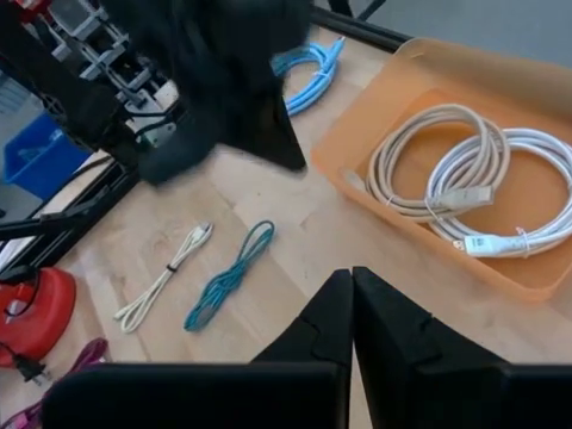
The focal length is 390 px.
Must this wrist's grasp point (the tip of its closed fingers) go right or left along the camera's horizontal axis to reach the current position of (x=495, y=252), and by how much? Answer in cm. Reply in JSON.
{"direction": "right", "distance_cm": 15.1}

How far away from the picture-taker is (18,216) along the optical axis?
271.2 centimetres

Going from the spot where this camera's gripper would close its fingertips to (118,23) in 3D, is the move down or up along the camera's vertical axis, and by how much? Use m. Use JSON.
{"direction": "up", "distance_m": 0.135}

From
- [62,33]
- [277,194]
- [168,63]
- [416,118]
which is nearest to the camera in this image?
[168,63]

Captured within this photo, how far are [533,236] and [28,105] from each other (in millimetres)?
3334

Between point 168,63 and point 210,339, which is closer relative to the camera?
point 168,63

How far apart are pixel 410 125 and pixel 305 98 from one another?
0.556ft

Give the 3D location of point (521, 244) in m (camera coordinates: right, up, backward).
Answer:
(0.190, -0.025, -0.297)

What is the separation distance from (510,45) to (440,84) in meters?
1.399

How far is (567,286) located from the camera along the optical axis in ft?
0.957

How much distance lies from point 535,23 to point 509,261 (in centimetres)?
166.9

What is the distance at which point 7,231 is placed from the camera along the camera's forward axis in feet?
1.951

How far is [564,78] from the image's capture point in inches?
12.36

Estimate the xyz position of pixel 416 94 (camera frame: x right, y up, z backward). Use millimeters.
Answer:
(158, 144, -455)

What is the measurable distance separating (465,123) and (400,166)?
0.266 ft

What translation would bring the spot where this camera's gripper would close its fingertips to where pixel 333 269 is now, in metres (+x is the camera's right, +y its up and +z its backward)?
(0.032, -0.039, -0.296)

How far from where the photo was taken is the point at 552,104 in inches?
13.52

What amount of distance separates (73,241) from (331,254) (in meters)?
0.467

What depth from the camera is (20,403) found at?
53.5 centimetres

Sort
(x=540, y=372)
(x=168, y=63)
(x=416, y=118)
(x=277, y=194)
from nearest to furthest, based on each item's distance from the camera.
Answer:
(x=540, y=372), (x=168, y=63), (x=416, y=118), (x=277, y=194)

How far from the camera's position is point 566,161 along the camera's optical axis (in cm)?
32.4

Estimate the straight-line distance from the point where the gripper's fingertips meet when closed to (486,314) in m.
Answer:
0.262

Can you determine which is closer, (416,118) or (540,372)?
(540,372)

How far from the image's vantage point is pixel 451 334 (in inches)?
2.55

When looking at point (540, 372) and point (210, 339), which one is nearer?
point (540, 372)

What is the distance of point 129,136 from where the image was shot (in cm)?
63.4

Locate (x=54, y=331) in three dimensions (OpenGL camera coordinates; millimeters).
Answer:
(-322, -164, -553)
